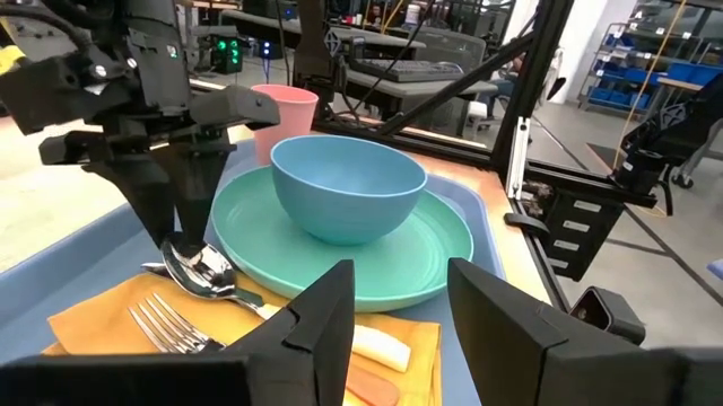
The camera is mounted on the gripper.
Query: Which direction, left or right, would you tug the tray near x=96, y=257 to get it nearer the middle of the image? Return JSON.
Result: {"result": "right"}
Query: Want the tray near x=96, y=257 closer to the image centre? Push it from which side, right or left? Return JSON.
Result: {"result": "left"}
